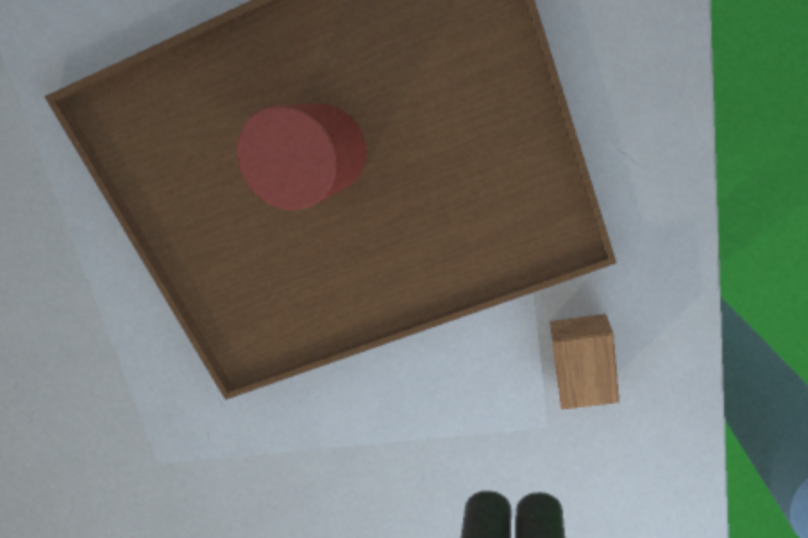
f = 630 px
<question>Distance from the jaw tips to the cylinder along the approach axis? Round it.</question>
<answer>11 inches</answer>
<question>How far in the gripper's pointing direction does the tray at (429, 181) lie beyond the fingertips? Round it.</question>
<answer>14 inches</answer>
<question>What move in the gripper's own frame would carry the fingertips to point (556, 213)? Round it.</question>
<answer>1 inch to the right, 0 inches up, 14 inches forward</answer>
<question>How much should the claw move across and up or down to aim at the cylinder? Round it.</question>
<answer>5 inches to the left, 2 inches up</answer>
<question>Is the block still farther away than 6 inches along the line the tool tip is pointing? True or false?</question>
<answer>True</answer>
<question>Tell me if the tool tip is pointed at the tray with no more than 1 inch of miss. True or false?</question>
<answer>False</answer>
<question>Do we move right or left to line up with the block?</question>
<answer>Right</answer>
